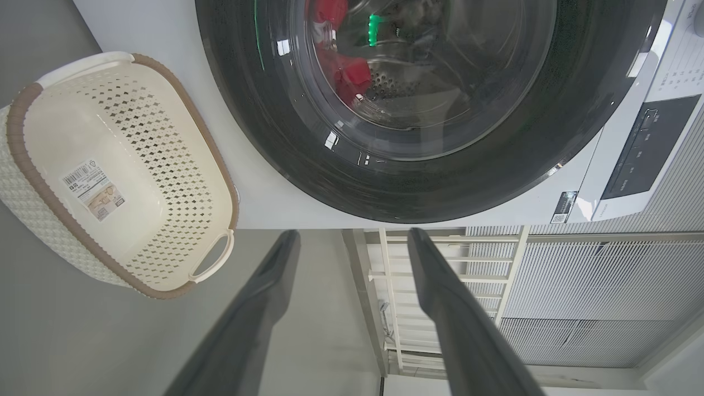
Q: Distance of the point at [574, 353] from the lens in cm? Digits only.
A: 233.9
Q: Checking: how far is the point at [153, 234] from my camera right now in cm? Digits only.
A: 48.3
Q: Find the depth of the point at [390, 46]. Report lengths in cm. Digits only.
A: 43.1
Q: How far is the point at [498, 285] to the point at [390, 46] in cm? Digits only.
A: 183.3
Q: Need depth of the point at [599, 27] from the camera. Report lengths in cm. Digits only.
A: 26.5
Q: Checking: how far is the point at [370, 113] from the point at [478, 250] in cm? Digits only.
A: 157.4
